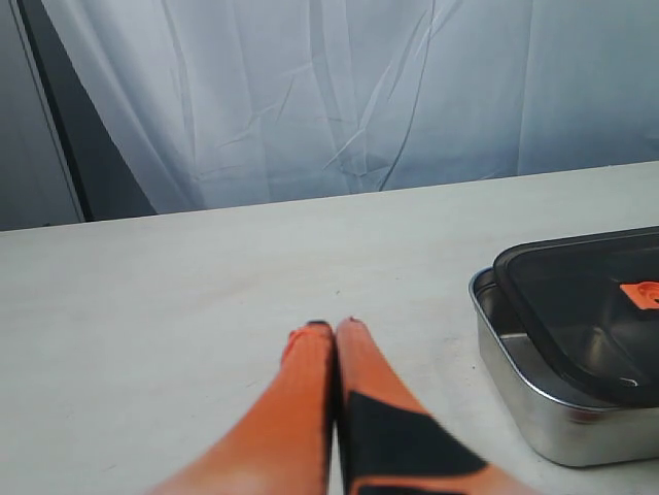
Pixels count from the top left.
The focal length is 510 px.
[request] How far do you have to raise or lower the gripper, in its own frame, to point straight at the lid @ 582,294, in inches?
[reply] The TCP, moving up or down in the gripper frame to center on the lid @ 582,294, needs to go 5.1 inches down.
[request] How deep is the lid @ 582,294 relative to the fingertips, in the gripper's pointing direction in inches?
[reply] The gripper's remaining advance to be level with the lid @ 582,294 is 10.7 inches.
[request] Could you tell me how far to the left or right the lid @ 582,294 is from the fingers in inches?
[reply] I need to move sideways to line up with the lid @ 582,294, and the move is 8.1 inches right.
